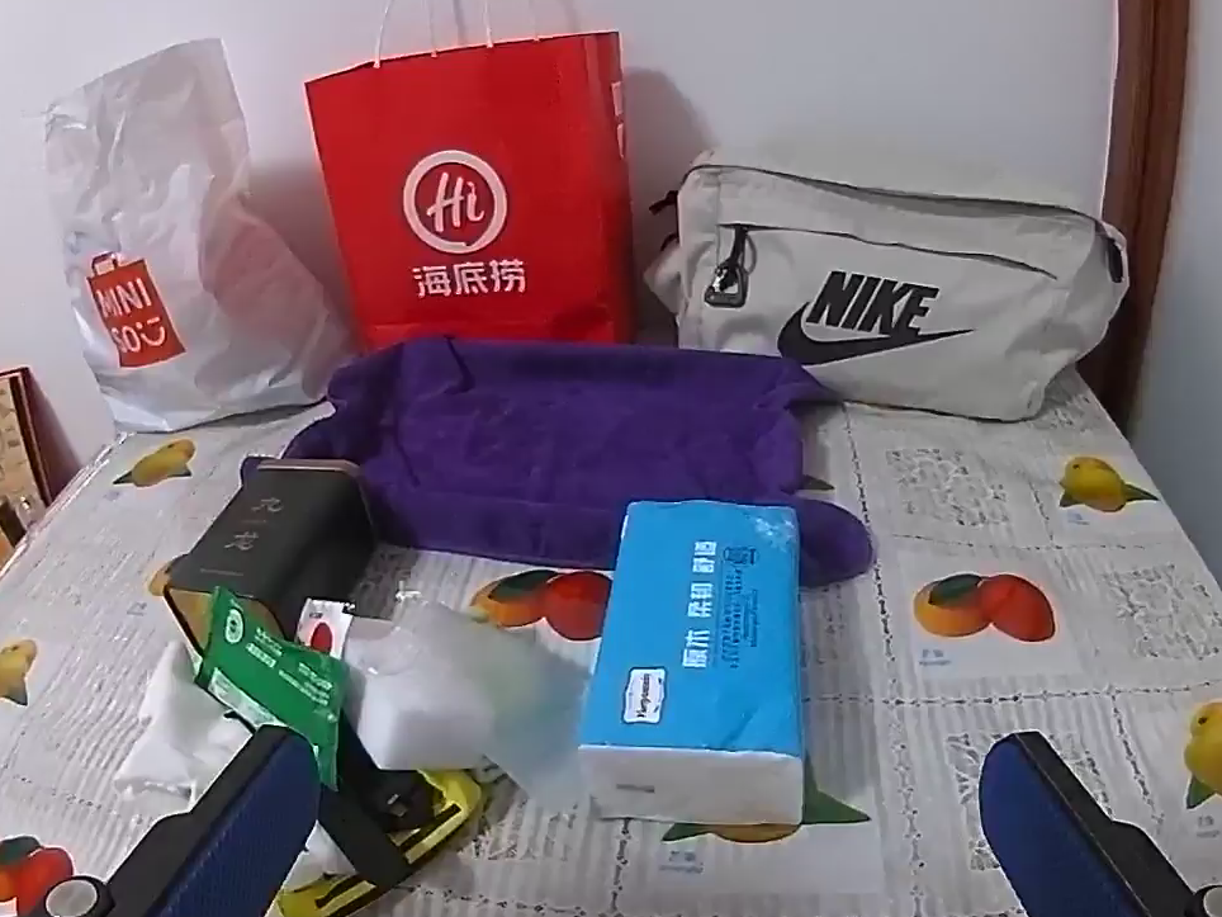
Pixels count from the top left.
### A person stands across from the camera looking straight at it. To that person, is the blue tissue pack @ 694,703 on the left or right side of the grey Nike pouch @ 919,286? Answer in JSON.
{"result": "right"}

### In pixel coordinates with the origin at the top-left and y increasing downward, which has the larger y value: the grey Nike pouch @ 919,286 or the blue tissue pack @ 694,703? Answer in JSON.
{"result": "the blue tissue pack"}

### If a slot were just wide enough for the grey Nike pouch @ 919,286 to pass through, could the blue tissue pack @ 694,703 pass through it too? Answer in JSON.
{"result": "yes"}

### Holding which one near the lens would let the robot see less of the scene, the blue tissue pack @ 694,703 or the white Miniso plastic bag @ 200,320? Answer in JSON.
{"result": "the white Miniso plastic bag"}

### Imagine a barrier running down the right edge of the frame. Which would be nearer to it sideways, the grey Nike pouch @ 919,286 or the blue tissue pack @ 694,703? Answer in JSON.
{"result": "the grey Nike pouch"}

